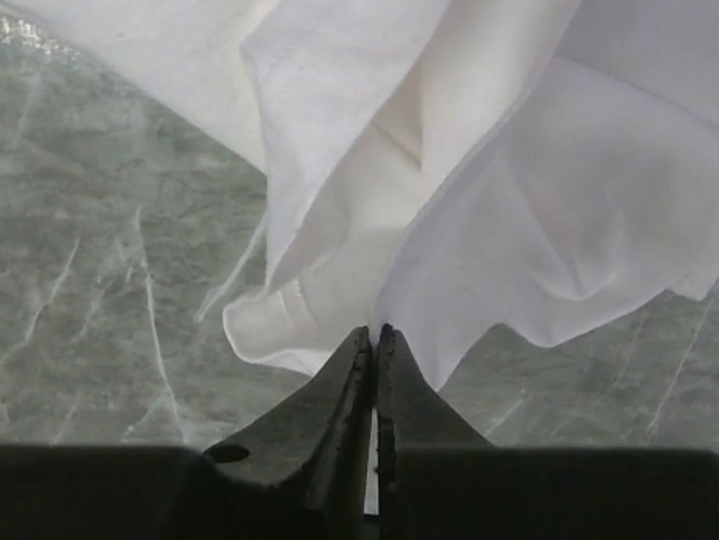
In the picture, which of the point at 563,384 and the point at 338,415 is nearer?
the point at 338,415

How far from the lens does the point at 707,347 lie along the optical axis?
0.228 metres

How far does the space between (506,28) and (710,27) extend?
7.1 cm

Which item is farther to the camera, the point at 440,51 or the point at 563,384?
the point at 563,384

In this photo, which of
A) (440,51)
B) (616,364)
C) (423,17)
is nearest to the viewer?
(423,17)

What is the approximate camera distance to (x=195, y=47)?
0.149m

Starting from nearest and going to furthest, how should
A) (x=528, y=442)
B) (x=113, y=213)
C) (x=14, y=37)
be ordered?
(x=14, y=37), (x=113, y=213), (x=528, y=442)

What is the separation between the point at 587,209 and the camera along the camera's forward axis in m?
0.186

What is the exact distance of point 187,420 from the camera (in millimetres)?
261

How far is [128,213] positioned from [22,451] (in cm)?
18.4

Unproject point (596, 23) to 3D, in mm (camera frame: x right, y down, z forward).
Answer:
(66, -69, 164)

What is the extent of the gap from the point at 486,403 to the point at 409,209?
11.2 cm

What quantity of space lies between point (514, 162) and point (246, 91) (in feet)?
0.263

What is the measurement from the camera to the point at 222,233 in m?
0.210

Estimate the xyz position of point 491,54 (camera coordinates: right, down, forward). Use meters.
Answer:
(0.032, -0.052, 0.145)

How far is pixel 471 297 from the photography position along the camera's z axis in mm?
201

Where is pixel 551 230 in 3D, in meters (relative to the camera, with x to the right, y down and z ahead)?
(0.061, -0.012, 0.189)

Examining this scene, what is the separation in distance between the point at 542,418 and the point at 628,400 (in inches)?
1.43

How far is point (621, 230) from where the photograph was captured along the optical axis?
0.617 ft

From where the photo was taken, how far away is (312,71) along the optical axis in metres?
0.137

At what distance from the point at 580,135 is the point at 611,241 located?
3.7 centimetres

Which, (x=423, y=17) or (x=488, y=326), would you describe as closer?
(x=423, y=17)

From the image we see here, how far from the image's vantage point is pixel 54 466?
34mm
